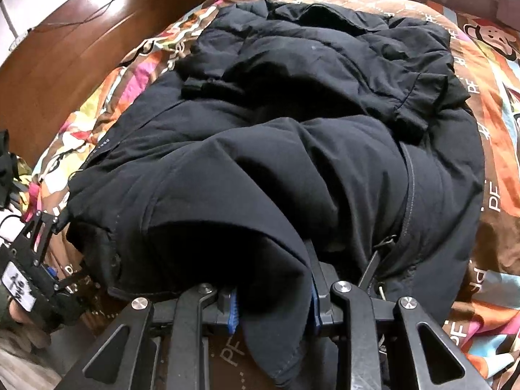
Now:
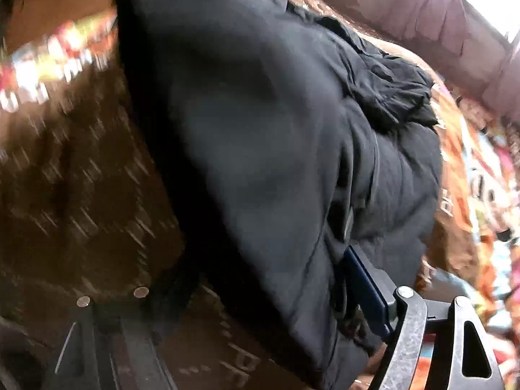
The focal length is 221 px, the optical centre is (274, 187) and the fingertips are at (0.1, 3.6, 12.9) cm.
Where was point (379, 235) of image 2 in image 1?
[410, 267]
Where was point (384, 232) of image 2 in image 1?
[417, 262]
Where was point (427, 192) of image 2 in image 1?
[470, 196]
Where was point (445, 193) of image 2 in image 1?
[491, 186]
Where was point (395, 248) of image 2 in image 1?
[429, 276]
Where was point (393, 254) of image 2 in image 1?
[427, 283]
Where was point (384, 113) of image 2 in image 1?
[411, 123]
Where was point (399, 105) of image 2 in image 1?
[424, 99]
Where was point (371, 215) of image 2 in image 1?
[403, 250]
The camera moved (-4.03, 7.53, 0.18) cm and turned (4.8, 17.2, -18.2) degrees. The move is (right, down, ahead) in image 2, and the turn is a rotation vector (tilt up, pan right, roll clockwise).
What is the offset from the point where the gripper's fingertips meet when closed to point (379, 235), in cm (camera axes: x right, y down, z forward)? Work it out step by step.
Same point in image 1: (410, 267)
Lens distortion: too large to triangulate
Estimated depth: about 15.4 cm
Right of the camera: about 8.1 cm
Down from the camera: about 3.6 cm
From the fingertips = (right, down, depth) - fingertips = (8.1, 3.6, 15.4) - (0.1, 3.6, 12.9) = (8.0, 0.0, 2.5) cm
If I closed now, would that point be between the fingertips? no
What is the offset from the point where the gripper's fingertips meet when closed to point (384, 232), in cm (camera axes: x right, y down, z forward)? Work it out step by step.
Same point in image 1: (417, 262)
Lens distortion: too large to triangulate
Estimated depth: about 15.6 cm
Right of the camera: about 8.7 cm
Down from the camera: about 3.5 cm
From the fingertips = (right, down, depth) - fingertips = (8.7, 3.5, 15.6) - (0.1, 3.6, 12.9) = (8.6, -0.1, 2.7) cm
If I closed now, would that point be between the fingertips? no
